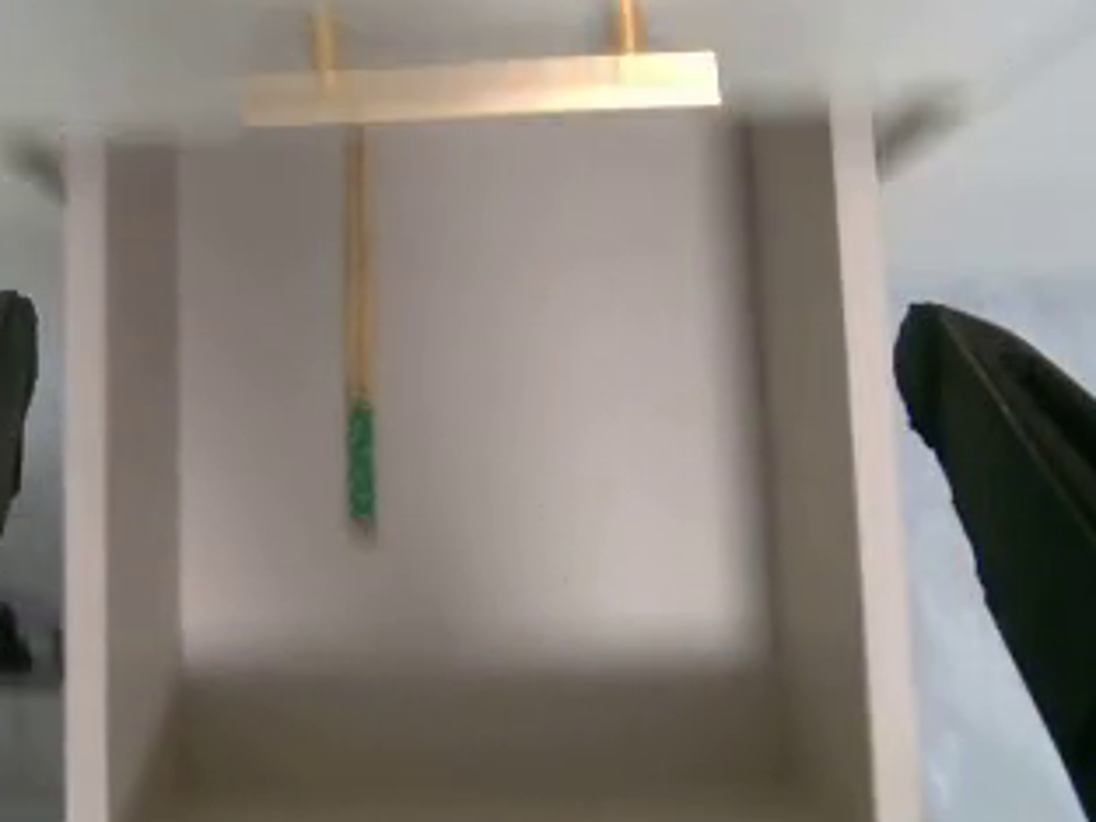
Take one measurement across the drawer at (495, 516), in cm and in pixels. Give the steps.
True size ~ 32.7 cm
Opposite edges: (68, 524), (895, 509)
Apparent size = sqrt((895 - 68)**2 + (524 - 509)**2) = 827 px
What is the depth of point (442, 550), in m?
0.592
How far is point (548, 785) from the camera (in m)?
0.586
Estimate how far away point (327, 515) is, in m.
0.595
